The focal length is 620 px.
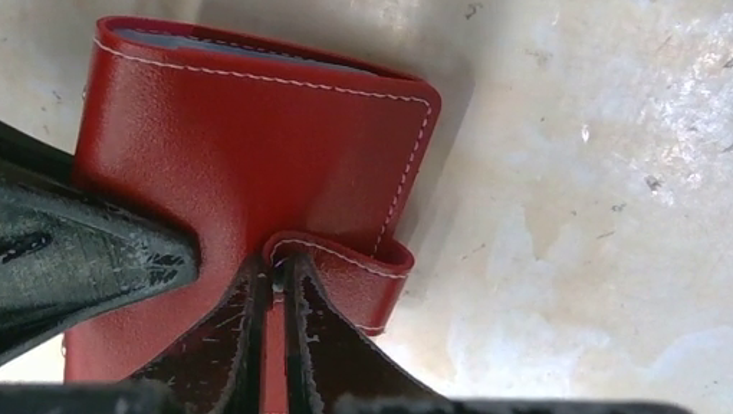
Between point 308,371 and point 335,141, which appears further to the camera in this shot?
point 335,141

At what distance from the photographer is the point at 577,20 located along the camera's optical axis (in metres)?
0.133

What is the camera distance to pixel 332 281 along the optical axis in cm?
15.0

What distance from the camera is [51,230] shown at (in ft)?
0.405

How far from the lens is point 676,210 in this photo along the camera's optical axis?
0.145 m

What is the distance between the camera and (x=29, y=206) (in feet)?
0.377

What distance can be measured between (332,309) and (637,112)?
8.0 cm

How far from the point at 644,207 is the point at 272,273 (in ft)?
0.275

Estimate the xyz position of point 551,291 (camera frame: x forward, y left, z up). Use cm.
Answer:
(16.0, -4.5, -2.0)

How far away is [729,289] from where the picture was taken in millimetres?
149

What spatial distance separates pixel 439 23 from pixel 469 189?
40 mm

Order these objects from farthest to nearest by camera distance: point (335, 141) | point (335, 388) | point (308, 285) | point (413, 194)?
point (413, 194)
point (335, 141)
point (308, 285)
point (335, 388)

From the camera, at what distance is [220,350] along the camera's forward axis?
0.086 metres

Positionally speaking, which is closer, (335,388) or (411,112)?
(335,388)

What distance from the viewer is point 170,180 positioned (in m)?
0.133

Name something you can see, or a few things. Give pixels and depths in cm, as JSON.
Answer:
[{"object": "card holder", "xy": [252, 137], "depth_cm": 13.2}]

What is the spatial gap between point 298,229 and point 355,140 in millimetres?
25

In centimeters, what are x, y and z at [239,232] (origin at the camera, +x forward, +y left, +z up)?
(14.4, 3.0, -0.6)
